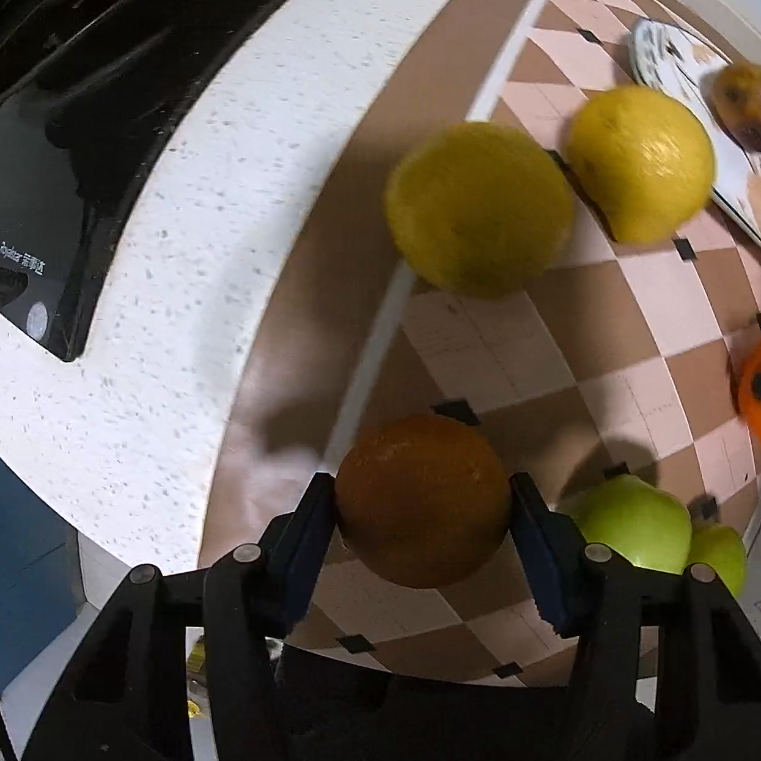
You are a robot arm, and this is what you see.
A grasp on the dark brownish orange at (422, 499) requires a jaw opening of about 4.7 centimetres.
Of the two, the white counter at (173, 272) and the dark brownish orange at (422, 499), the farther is the white counter.
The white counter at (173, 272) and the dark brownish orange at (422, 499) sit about 11.8 centimetres from each other.
